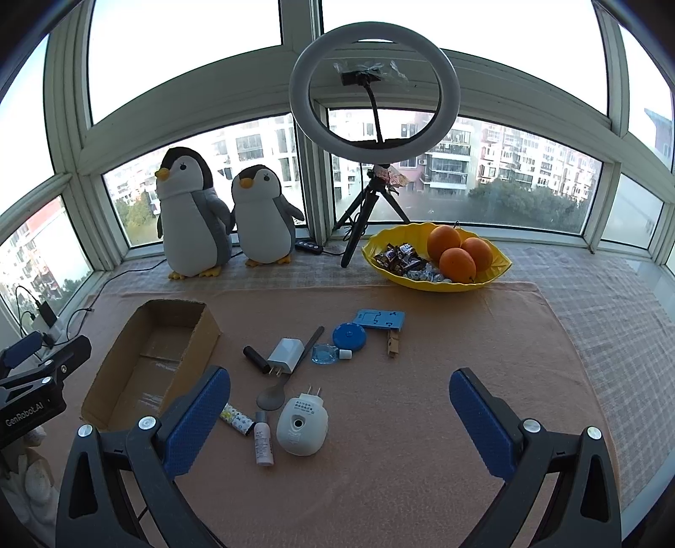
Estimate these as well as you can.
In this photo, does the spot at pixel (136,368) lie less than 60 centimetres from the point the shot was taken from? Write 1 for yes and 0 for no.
1
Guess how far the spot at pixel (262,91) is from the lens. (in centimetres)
approx. 36.6 centimetres
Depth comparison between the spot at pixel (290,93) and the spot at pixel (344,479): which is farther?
the spot at pixel (290,93)
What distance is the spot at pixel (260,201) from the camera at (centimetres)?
approx. 47.5 centimetres
